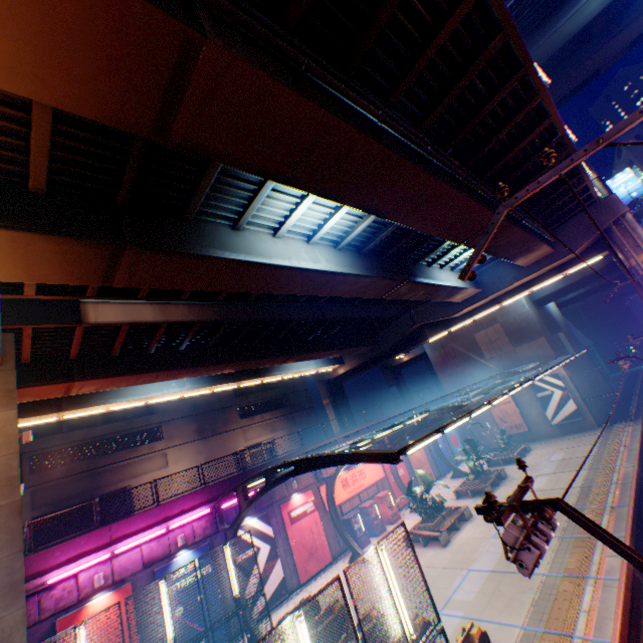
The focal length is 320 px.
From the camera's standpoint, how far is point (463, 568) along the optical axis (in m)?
14.8

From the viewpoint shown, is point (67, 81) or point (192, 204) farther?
point (192, 204)

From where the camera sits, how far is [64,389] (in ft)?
52.9

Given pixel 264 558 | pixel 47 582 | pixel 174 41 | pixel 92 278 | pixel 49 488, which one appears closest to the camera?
pixel 174 41

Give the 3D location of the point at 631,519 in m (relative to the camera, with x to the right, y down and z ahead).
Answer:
(13.61, 8.71, 14.12)

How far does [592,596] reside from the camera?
10664 mm

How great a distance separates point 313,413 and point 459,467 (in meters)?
24.1

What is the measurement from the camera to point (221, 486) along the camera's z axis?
18453mm

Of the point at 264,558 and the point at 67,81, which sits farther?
the point at 264,558

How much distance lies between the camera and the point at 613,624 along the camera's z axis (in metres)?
9.39

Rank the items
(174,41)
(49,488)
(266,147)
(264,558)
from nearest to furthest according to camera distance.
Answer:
1. (174,41)
2. (266,147)
3. (264,558)
4. (49,488)

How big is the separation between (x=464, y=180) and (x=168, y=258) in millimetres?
10605

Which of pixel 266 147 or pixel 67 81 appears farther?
pixel 266 147

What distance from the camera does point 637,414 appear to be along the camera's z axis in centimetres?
2861

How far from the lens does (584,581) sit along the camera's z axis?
1141 cm

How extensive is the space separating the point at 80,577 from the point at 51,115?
17.0m

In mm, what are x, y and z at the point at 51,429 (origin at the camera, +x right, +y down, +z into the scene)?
(-26457, 10593, 31531)

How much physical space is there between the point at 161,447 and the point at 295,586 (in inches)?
936

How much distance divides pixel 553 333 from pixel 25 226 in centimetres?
4255

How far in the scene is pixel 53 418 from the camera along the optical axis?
774 inches

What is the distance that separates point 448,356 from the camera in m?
38.6

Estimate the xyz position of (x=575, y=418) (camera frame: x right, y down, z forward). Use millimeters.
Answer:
(23166, 8854, 29359)

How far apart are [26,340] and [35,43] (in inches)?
523
